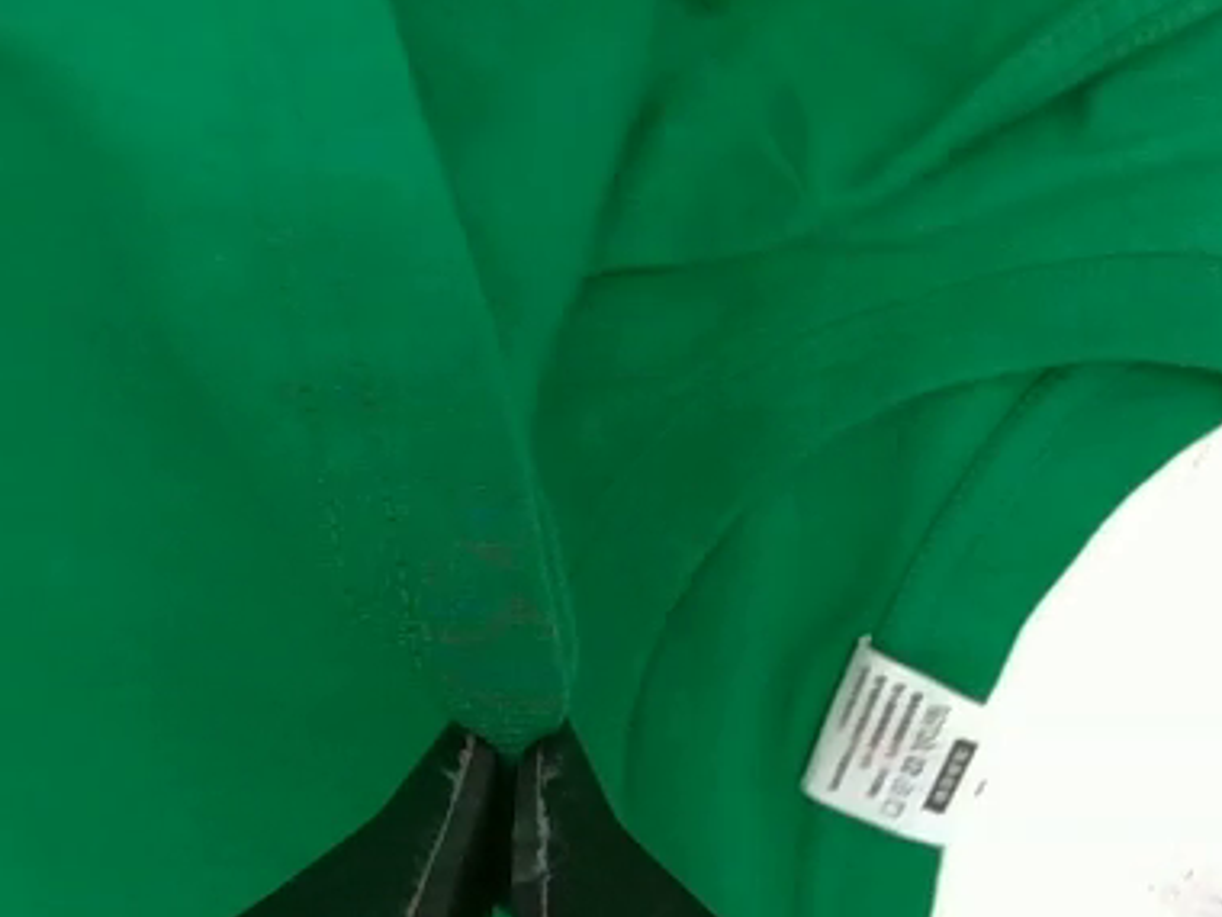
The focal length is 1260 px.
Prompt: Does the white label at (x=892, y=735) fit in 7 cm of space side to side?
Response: yes

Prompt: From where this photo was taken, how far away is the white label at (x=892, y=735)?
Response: The camera is 219 mm from the white label at (x=892, y=735).

